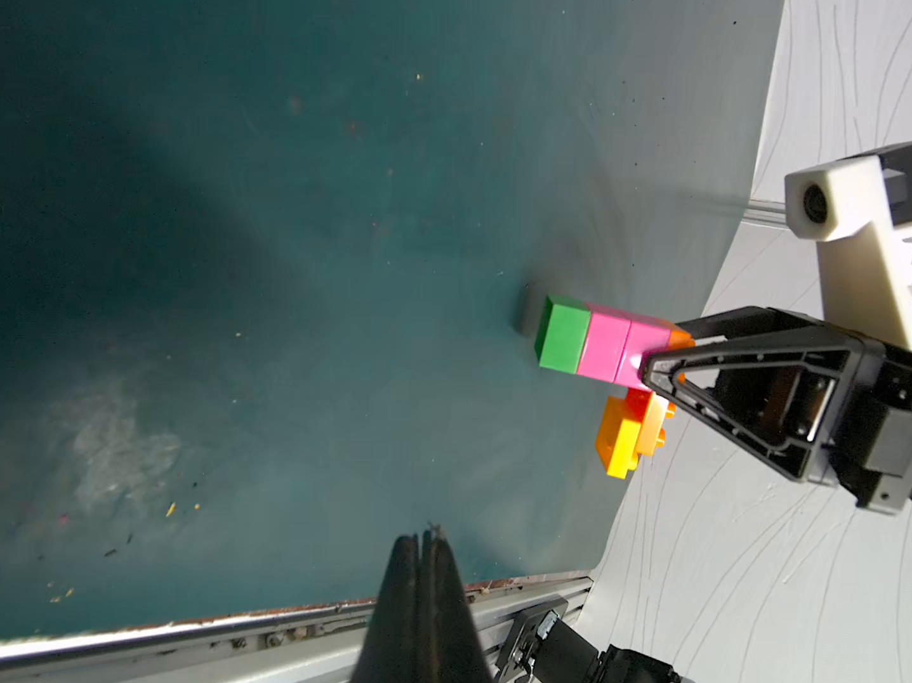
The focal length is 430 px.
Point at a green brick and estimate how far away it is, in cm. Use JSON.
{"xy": [565, 316], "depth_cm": 21.4}
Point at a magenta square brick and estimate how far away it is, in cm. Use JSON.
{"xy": [607, 327], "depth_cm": 21.3}
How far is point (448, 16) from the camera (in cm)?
13.9
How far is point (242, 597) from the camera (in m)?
0.15
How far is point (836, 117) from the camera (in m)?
0.63
